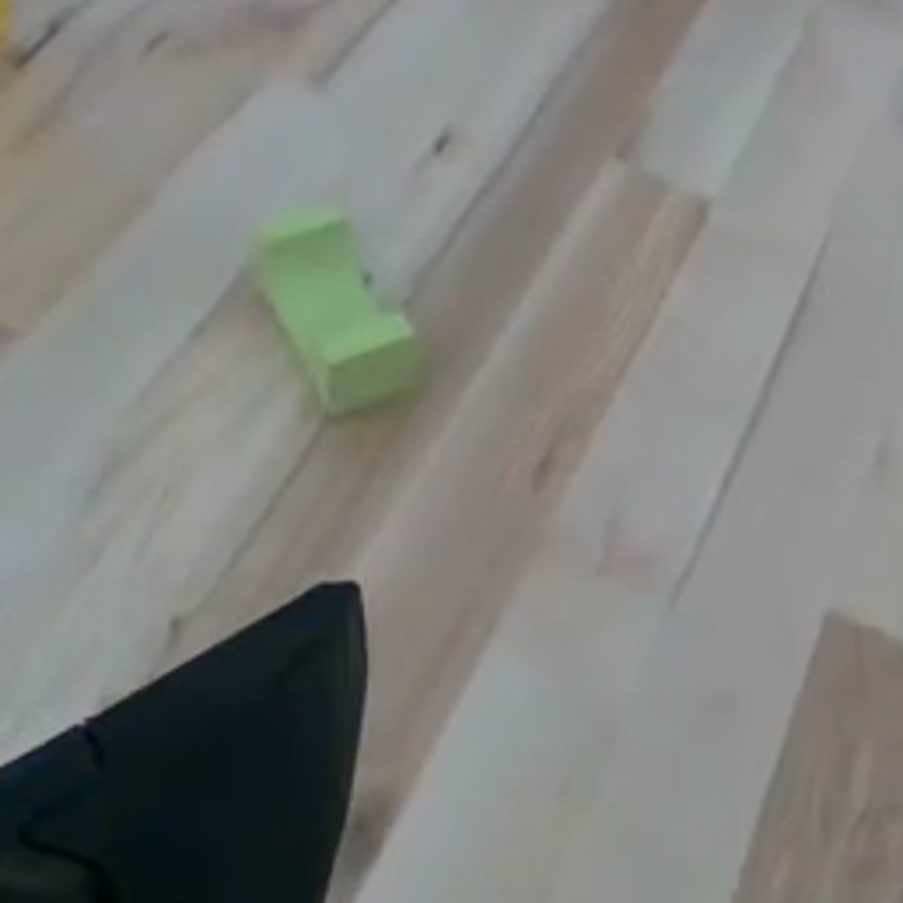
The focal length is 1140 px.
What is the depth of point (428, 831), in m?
0.293
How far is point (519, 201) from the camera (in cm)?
42.0
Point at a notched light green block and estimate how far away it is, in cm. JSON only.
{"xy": [351, 337], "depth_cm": 34.0}
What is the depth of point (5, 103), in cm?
40.9
